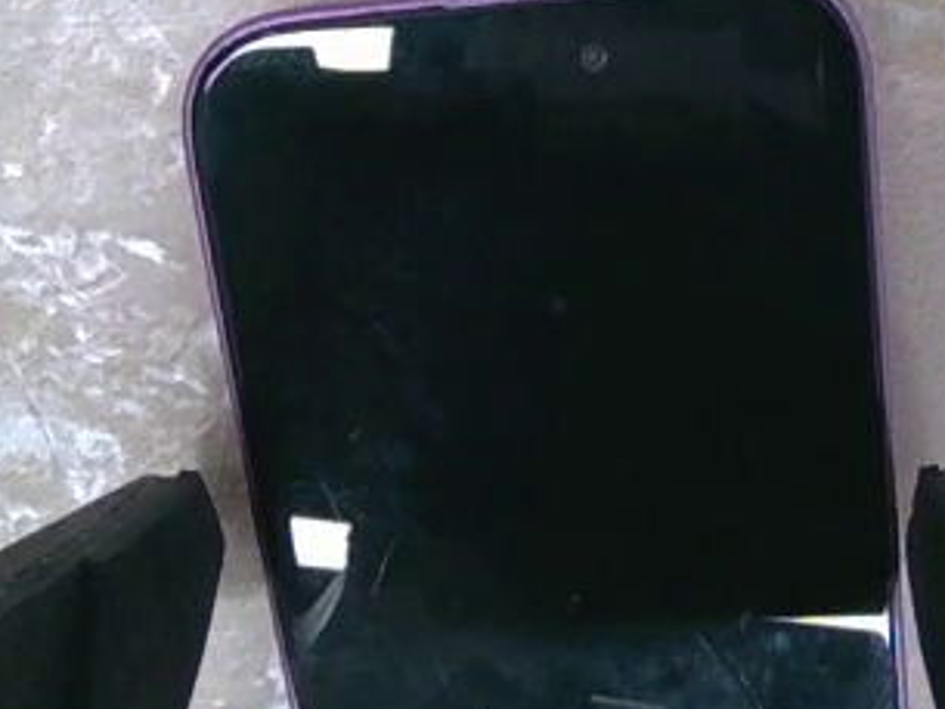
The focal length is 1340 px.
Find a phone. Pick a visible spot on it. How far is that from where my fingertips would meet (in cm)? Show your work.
Where the fingertips would meet: at (566, 498), depth ~ 14.8 cm
Phone: at (537, 174), depth ~ 14.4 cm
Forward = object depth - fingertip depth = 14.4 - 14.8 = -0.4 cm
Right of the fingertips ~ -0.3 cm
Down from the fingertips ~ -3.6 cm
Distance = sqrt(forward**2 + right**2 + down**2) = sqrt((-0.4)**2 + (-0.3)**2 + (-3.6)**2) = 3.6 cm
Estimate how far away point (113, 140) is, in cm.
14.6
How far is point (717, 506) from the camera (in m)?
0.154
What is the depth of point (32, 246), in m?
0.148
